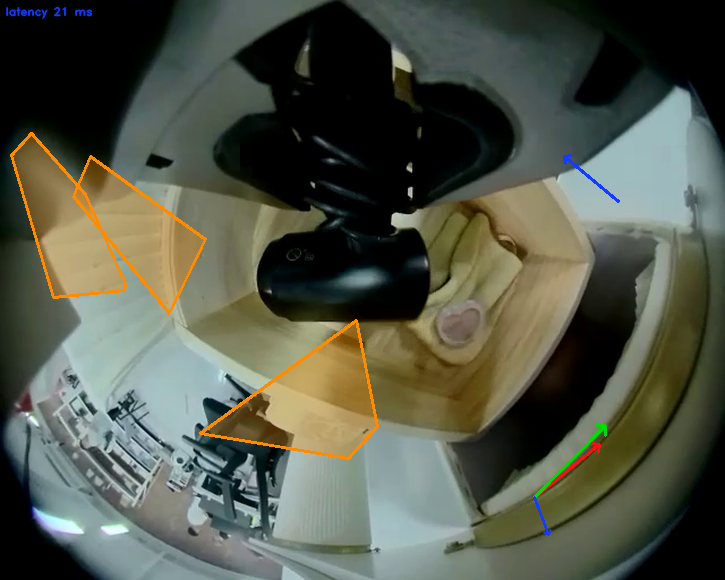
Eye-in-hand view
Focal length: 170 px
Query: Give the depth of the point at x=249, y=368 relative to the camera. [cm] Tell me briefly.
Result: Approximately 9.3 cm.
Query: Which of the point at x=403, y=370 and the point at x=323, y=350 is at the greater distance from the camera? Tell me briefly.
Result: Farther: the point at x=403, y=370
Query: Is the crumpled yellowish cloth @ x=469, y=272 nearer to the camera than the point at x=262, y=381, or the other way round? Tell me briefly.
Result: Looks like the point at x=262, y=381.
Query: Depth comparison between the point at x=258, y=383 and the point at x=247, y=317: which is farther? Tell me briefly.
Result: The point at x=247, y=317.
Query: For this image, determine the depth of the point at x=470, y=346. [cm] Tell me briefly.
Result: It's about 18.1 cm away.
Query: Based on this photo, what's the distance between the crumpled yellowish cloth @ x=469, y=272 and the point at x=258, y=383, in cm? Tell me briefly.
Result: Close to 21.3 cm.
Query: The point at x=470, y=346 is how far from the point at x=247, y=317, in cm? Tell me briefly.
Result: Looks like 24.1 cm.
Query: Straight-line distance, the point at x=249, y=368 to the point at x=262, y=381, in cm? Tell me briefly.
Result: Looks like 1.2 cm.
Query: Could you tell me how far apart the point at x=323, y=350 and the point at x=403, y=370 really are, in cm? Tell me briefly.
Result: About 9.4 cm apart.
